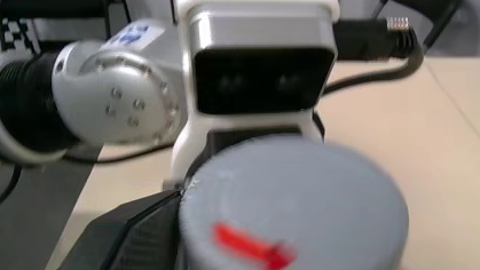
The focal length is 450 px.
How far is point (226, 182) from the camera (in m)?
0.088
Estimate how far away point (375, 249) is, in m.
0.077
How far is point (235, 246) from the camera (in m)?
0.077
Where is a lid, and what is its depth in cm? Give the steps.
Position in the image: (294, 223)
Edges: (180, 223), (407, 223)
Apparent span = 407 - 180 = 227 px
Real span ≈ 4.2 cm
Depth = focal length × real span / apparent span = 450 × 4.2 / 227 = 8.3 cm
